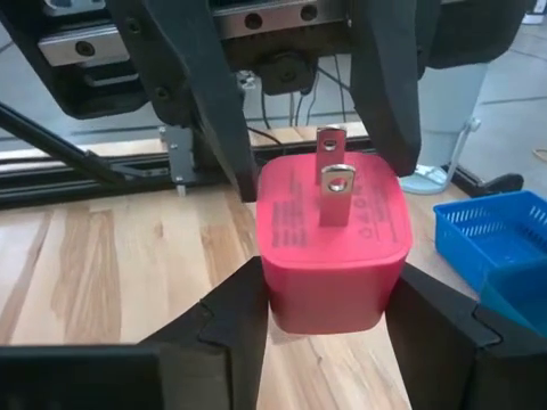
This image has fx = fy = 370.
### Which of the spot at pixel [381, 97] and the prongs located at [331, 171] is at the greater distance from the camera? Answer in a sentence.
The spot at pixel [381, 97] is more distant.

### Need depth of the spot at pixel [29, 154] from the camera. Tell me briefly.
Approximately 0.602 m.

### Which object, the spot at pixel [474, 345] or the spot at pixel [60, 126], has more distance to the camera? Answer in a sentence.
The spot at pixel [60, 126] is further away.

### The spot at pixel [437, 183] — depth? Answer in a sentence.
I'd estimate 0.550 m.

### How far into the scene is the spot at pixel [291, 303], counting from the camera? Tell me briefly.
0.086 m, roughly.

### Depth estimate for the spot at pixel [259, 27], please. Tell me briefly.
Depth: 0.136 m.

